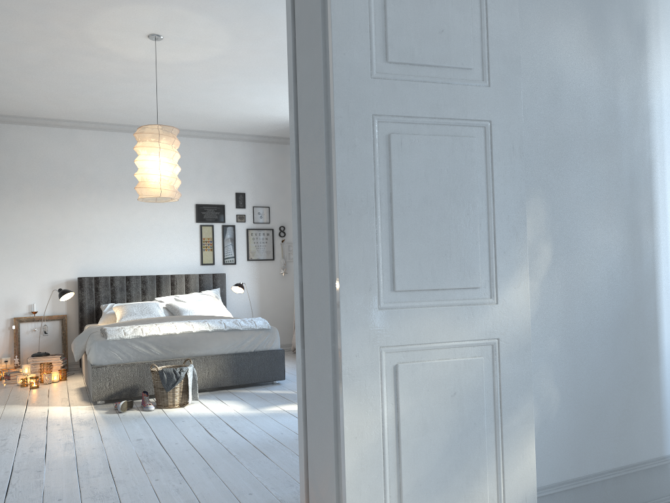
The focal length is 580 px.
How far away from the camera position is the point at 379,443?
1773 mm

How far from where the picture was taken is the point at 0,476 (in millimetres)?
3004

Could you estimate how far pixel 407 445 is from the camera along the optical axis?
1800mm

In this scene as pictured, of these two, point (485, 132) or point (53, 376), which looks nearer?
point (485, 132)

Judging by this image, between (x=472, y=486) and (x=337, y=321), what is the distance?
0.70m

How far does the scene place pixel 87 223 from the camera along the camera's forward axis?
21.9 feet

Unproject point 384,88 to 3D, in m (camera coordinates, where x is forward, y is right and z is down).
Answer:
(1.81, 0.15, -0.54)

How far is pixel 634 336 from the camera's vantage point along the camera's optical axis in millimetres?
2417

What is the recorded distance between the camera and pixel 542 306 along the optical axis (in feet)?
7.22

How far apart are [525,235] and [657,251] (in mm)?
938

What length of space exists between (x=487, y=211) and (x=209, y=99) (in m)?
4.64

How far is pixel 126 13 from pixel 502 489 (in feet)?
12.3

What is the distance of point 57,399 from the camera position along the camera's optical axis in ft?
16.3

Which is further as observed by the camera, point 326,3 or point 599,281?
point 599,281

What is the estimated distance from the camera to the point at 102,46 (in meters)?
4.51

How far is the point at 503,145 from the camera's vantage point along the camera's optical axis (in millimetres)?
1930

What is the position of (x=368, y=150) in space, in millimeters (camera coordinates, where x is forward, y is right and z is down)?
(1790, 104, -343)

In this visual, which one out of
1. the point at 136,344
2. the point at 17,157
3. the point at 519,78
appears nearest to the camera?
the point at 519,78

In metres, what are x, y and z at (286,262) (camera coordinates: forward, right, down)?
(7.73, -0.65, 0.00)

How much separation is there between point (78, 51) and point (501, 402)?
4.30m

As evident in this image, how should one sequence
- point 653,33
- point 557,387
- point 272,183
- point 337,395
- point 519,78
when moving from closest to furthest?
point 337,395
point 519,78
point 557,387
point 653,33
point 272,183

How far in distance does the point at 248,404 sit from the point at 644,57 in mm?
3481

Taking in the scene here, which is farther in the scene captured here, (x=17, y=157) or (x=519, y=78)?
(x=17, y=157)
